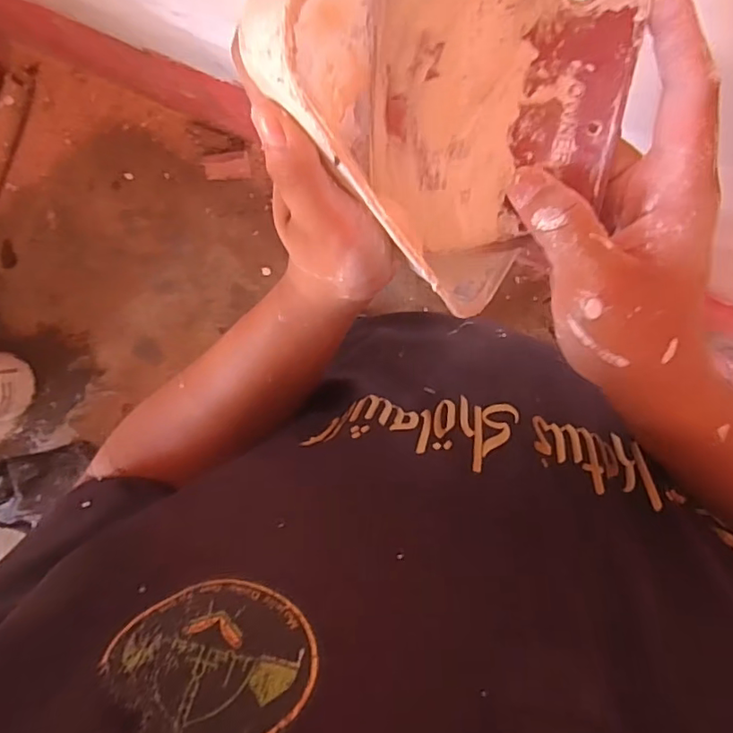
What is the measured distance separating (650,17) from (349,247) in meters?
0.145

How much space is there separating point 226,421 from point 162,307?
1.286 metres

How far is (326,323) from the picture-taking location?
0.302m

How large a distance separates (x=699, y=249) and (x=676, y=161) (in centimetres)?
3.5

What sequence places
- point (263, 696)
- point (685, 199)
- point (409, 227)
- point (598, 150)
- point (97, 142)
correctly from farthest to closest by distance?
1. point (97, 142)
2. point (409, 227)
3. point (598, 150)
4. point (685, 199)
5. point (263, 696)

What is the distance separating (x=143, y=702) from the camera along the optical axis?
17.1cm

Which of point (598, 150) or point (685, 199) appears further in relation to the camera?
point (598, 150)

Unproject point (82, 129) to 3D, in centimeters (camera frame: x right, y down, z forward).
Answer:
(-68.3, -58.1, 140.5)

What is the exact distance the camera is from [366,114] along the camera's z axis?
24.4cm

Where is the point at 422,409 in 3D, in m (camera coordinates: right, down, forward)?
(0.032, 0.023, 0.310)

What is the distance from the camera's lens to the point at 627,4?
192 millimetres

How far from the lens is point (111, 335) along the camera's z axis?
1.544 meters

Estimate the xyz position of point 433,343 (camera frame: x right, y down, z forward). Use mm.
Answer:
(48, -17, 386)

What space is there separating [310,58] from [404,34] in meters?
0.042

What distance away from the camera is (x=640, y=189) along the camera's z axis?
0.215m

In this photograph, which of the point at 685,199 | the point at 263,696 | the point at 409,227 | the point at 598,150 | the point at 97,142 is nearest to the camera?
the point at 263,696

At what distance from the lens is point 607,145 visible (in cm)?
21.7

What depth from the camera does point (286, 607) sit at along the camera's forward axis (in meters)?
0.186

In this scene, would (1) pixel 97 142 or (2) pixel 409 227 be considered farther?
(1) pixel 97 142

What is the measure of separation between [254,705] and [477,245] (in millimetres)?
193

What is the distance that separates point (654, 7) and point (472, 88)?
0.231 ft

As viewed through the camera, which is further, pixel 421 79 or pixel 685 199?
pixel 421 79

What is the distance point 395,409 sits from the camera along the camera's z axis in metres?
0.305
